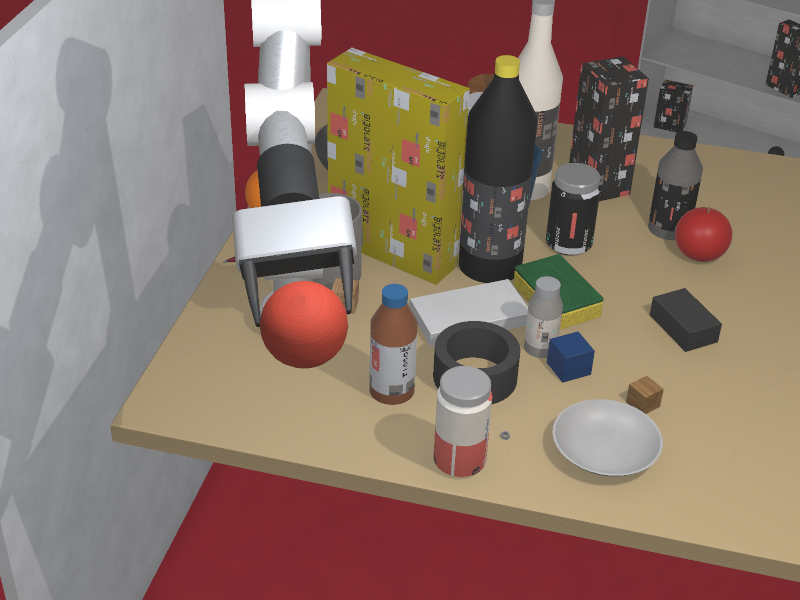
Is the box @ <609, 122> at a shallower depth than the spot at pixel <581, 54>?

yep

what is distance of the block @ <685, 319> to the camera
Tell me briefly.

1.64 m, roughly.

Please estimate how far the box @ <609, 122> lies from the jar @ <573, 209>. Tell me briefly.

It comes to 0.16 m.

